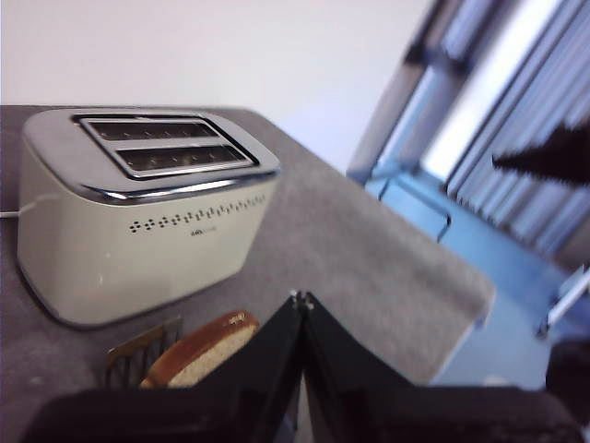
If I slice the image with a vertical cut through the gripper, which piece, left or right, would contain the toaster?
left
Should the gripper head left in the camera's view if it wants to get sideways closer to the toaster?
yes
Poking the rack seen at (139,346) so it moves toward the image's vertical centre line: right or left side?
left
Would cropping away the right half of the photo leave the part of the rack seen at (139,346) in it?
yes
